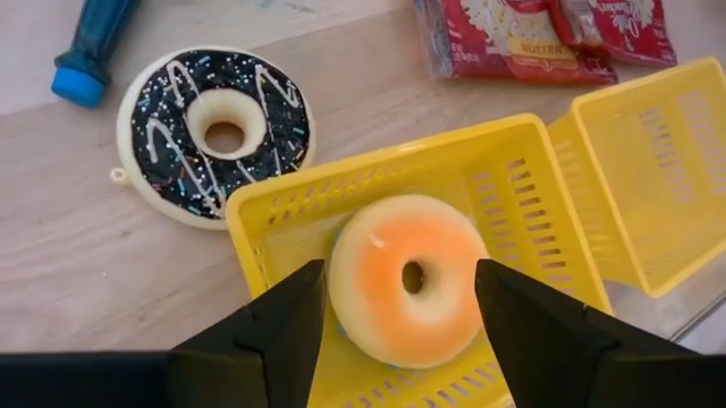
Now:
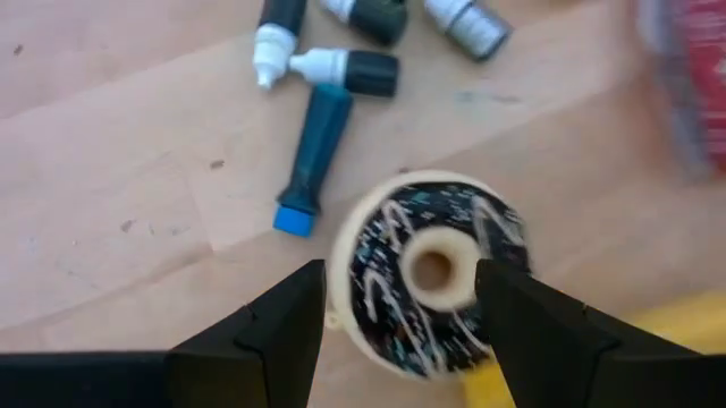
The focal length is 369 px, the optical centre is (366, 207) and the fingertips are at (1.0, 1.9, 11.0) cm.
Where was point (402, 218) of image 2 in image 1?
[187, 77]
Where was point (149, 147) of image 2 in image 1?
out of view
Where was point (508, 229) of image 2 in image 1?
[287, 93]
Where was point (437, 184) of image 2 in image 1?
[223, 52]
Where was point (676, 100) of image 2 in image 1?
[431, 21]
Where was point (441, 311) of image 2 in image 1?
[225, 159]
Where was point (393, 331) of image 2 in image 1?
[175, 174]
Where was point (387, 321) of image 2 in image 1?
[169, 164]
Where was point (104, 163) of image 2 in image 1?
out of view
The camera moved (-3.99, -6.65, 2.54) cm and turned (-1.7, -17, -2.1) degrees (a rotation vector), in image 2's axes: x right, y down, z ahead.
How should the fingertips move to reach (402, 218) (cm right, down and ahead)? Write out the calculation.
In image 1: (187, 77)
Lens distortion: small
Without the rotation = (187, 77) rotated by (1.7, 17, 2.1) degrees = (312, 73)
Disparity in y = 73 - 218 = -145 px
Pixels from centre = 73 - 207 = -134 px
Depth = (focal length · move down - pixels from centre · move ahead) / disparity = (369 · (-6.65) - (-134) · 2.54) / (-145) = (-2453.85 - (-340.36)) / (-145) = -2113.49 / (-145) = 14.6 cm
Right of the camera = (x - centre x) · depth / focal length = (402 - 366) · 14.6 / 369 = 1.4 cm
Down from the camera = (y - centre y) · depth / focal length = (218 - 207) · 14.6 / 369 = 0.4 cm
From the fingertips = (right, down, depth) - fingertips = (1.4, 0.4, 14.6) - (1.0, 1.9, 11.0) = (0.4, -1.5, 3.6) cm
Between the fingers? no
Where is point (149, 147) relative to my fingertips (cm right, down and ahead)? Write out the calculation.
In image 1: out of view, so can't triangulate
Estimated depth ≈ 16.9 cm
Right of the camera = (x - centre x) · depth / focal length = (149 - 366) · 16.9 / 369 = -9.9 cm
Down from the camera = (y - centre y) · depth / focal length = (147 - 207) · 16.9 / 369 = -2.7 cm
From the fingertips = (right, down, depth) - fingertips = (-9.9, -2.7, 16.9) - (1.0, 1.9, 11.0) = (-10.9, -4.6, 5.9) cm
Between the fingers? no
